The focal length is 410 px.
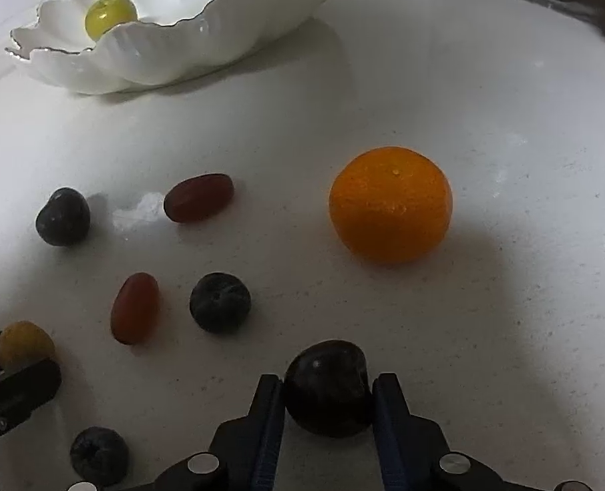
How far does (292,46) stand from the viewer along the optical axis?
0.278 metres

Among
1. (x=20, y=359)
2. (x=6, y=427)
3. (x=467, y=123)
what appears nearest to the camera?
(x=6, y=427)

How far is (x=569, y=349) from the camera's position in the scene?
0.415 feet

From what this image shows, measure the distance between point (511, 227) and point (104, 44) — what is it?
225mm

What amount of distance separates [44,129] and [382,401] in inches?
12.09

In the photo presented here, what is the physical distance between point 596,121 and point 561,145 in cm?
5.1

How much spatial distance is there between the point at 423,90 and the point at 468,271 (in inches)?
5.07

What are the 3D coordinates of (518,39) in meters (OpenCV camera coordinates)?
(0.172, -0.173, 0.272)

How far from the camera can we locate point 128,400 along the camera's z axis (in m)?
0.136

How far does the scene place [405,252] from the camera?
141 mm

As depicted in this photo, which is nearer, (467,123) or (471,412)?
(471,412)

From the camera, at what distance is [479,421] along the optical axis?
0.386 ft

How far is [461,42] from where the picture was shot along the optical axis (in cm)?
26.7

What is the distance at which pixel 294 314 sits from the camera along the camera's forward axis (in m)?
0.150

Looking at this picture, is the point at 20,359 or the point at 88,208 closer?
the point at 20,359

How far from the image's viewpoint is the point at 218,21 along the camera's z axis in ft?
0.654

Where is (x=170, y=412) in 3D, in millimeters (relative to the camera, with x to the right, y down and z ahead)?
(-47, 58, 132)

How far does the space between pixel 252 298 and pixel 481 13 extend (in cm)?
32.8

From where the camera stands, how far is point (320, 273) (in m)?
0.159

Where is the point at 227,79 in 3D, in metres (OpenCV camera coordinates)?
(-0.051, -0.112, 0.258)

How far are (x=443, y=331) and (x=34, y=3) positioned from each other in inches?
20.85

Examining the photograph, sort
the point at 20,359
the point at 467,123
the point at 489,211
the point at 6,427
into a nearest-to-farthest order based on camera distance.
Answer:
the point at 6,427 → the point at 20,359 → the point at 489,211 → the point at 467,123

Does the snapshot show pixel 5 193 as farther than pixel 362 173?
Yes
